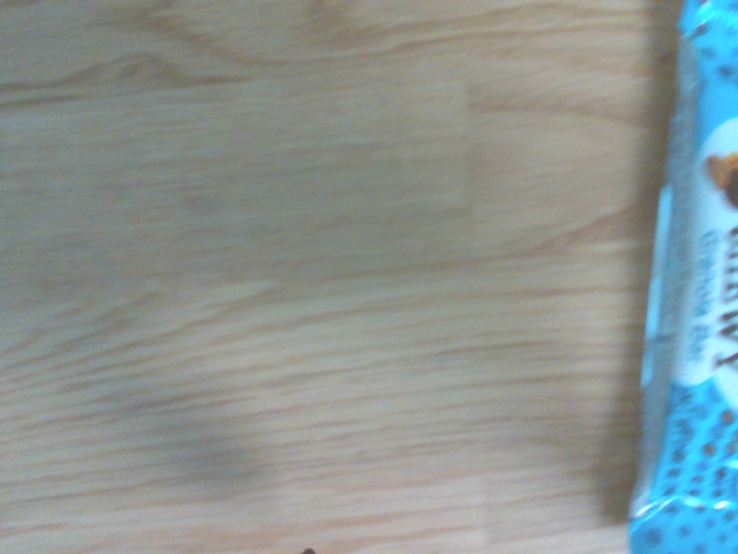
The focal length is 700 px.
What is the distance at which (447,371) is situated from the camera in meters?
0.181

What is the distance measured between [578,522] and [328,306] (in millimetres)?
85

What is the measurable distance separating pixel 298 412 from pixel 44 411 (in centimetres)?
6.5

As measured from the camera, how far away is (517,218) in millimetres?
179

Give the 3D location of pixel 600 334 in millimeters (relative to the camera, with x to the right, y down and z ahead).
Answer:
(59, 16, 180)

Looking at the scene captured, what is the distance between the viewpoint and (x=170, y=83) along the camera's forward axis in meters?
0.182

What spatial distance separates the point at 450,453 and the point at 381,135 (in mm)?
84

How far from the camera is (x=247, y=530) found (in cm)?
18.3

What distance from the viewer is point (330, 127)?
0.587 feet

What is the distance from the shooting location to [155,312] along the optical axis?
0.182m

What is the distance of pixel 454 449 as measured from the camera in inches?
7.18

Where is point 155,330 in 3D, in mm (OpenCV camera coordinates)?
(-56, 16, 182)

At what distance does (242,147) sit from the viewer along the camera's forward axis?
180 millimetres

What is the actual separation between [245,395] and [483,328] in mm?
64

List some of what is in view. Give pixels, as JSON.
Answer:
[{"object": "blue wrapper", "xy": [699, 300]}]
